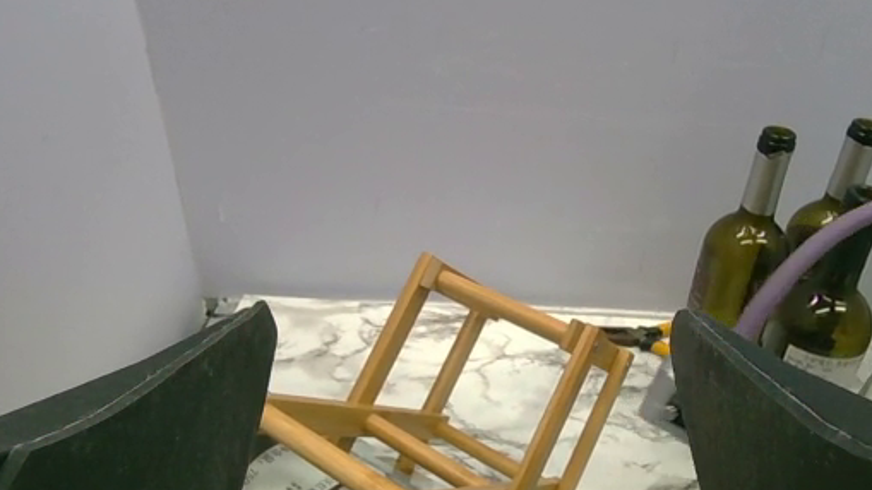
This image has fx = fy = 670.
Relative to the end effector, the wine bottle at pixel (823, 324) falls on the right.
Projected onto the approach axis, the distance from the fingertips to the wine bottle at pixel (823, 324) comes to 18.1 cm.
